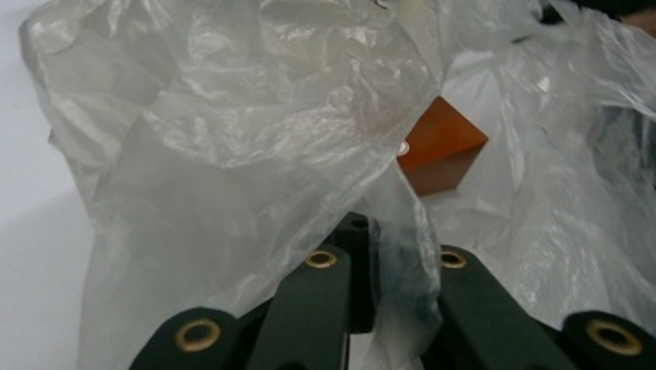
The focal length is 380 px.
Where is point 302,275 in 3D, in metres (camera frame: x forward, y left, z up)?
(0.072, 0.005, -0.017)

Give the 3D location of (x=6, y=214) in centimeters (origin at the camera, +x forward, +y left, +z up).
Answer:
(22.1, 18.8, -1.7)

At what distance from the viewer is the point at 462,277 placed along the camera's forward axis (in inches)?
2.75

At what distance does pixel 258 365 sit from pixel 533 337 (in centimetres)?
3.8

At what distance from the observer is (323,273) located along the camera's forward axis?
72 millimetres

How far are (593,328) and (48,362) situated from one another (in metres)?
0.223

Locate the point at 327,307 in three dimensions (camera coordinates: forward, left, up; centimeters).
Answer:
(6.2, 0.0, -2.0)

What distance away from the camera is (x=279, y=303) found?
0.207ft

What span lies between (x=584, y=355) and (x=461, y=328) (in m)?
0.017

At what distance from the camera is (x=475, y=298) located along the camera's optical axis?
64 millimetres

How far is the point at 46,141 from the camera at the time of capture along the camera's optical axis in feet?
0.831

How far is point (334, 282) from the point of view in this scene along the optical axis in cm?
6.9

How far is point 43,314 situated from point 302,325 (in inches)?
7.96

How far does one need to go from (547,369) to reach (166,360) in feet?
0.164

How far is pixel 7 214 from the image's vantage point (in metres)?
0.221

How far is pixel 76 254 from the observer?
215 mm

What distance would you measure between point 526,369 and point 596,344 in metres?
0.014

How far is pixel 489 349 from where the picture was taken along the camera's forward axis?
5.2 cm
